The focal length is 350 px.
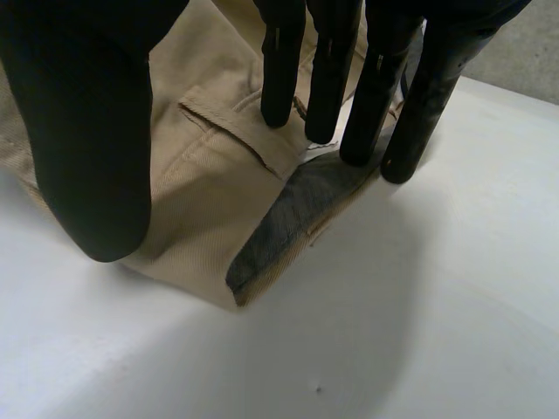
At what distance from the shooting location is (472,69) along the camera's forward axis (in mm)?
567

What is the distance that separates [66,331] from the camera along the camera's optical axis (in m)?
0.17

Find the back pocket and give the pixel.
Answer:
(232, 131)

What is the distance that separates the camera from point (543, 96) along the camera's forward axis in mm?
519

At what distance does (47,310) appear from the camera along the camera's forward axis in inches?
7.11

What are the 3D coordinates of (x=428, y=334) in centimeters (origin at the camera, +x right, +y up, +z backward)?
(8.6, -7.2, -19.3)

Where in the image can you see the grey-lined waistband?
(288, 218)

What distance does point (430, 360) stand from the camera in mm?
183

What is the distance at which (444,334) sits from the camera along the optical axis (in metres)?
0.19

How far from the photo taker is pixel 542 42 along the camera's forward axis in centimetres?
50.0

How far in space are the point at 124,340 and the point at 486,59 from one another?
2.099 feet

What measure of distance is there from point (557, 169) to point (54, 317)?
40.4cm

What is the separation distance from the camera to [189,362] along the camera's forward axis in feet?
0.56

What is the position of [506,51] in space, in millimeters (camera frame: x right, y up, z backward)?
(358, 242, -531)
